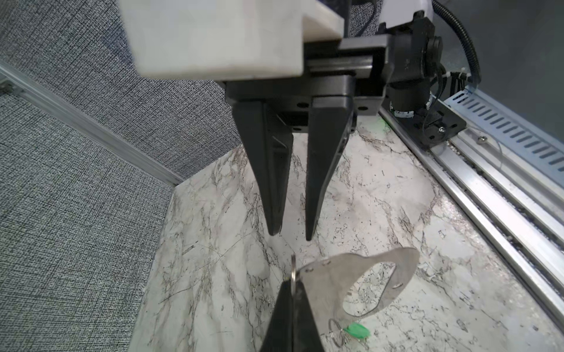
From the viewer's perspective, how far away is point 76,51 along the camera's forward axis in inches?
19.06

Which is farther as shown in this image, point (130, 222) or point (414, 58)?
point (130, 222)

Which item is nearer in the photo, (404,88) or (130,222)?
(404,88)

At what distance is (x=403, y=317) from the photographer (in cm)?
24.0

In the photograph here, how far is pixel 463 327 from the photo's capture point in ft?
0.695

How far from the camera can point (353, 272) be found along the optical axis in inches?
11.54

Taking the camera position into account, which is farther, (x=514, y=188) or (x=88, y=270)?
(x=88, y=270)

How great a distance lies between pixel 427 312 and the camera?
0.760ft

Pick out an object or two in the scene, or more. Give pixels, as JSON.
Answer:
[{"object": "keyring", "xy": [357, 331]}, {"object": "thin wire ring", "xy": [293, 271]}]

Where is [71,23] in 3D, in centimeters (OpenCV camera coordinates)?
(-49.6, -33.4, 44.8)

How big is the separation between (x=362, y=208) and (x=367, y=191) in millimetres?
31

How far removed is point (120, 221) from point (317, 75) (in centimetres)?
72.6

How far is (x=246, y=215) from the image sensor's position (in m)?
0.470

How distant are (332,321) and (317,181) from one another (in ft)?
0.815

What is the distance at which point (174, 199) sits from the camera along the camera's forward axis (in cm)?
69.5

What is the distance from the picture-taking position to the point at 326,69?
10.3 centimetres

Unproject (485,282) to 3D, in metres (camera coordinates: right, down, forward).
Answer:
(0.218, 0.107, 0.220)

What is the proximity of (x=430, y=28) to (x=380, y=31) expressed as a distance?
0.064m
